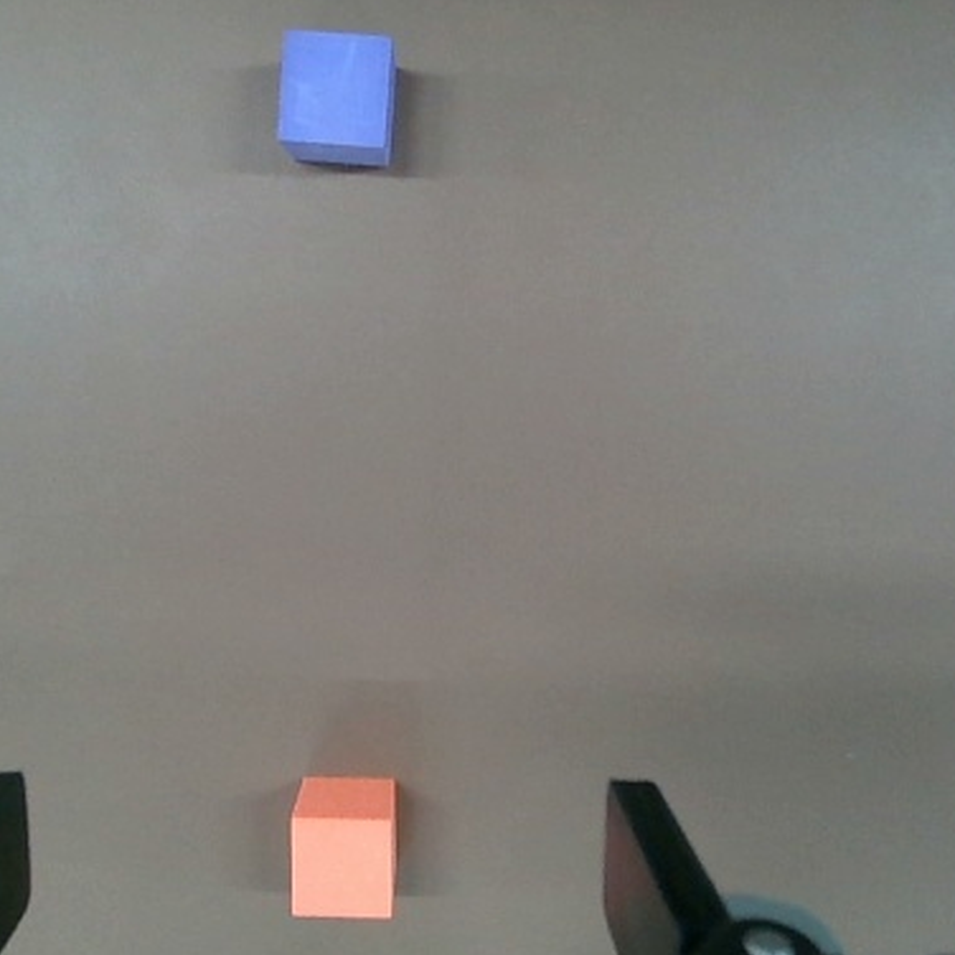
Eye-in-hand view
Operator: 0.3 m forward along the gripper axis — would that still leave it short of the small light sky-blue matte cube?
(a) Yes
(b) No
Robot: a
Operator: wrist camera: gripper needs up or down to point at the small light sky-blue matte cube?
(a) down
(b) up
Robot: b
